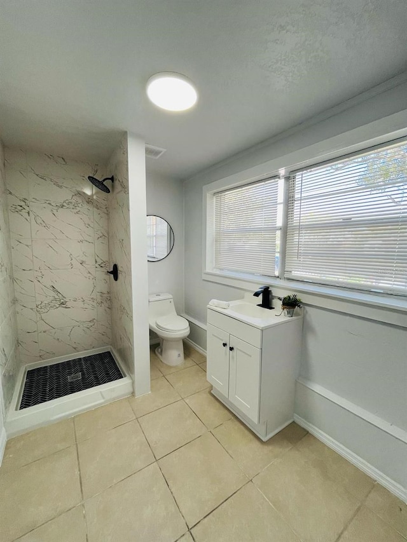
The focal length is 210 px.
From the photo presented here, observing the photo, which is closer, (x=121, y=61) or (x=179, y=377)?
(x=121, y=61)

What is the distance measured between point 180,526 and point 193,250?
2400 mm

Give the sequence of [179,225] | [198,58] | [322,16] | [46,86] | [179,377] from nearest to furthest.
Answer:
1. [322,16]
2. [198,58]
3. [46,86]
4. [179,377]
5. [179,225]

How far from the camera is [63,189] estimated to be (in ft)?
7.61

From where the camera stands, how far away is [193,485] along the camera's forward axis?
1.24 m

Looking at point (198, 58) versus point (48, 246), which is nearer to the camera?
point (198, 58)

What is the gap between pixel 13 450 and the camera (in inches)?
56.2

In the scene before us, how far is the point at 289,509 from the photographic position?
1.13 m

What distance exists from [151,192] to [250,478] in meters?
2.86

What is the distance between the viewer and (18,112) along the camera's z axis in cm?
148

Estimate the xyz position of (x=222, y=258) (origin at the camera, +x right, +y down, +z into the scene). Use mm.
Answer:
(234, -153, 2539)

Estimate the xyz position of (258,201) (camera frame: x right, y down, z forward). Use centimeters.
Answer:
(54, -69, 207)

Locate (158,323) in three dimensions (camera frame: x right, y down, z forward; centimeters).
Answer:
(-53, 62, 248)

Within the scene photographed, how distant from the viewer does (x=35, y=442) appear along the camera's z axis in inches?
58.8

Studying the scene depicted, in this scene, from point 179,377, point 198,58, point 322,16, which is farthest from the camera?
point 179,377

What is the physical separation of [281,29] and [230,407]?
239cm

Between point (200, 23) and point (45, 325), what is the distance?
2798mm

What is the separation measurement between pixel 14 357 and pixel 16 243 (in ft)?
3.64

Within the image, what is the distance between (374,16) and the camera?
0.85 m

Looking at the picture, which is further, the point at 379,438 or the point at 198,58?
the point at 379,438

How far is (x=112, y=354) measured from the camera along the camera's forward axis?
2.58 metres

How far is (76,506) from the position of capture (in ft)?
3.70

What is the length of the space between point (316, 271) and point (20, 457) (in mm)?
2435
